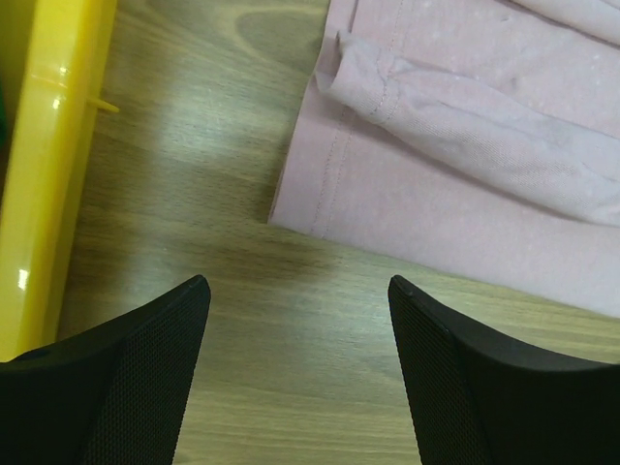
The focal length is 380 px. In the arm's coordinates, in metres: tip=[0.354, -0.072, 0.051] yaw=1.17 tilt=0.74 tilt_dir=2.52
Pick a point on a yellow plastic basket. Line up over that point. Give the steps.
Yellow plastic basket: pixel (54, 41)
Spot straight below the gripper: (284, 263)
Error right in the picture ≈ -0.067 m
Error up in the picture ≈ 0.077 m
Picture right, in the arm's axes = (cos(yaw), sin(yaw)) = (cos(1.17), sin(1.17)) = (0.390, 0.921)
Picture up, in the arm's axes = (-sin(yaw), cos(yaw)) = (-0.921, 0.390)
Move = error right * picture right + error up * picture up = -0.067 * (0.390, 0.921) + 0.077 * (-0.921, 0.390) = (-0.097, -0.032) m
Goal = tip + move = (0.354, -0.072) + (-0.097, -0.032) = (0.257, -0.104) m
Length of the move = sqrt((-0.097)^2 + (-0.032)^2) = 0.102 m
Lined up already (within 0.02 m)? 0.102 >= 0.02, so no
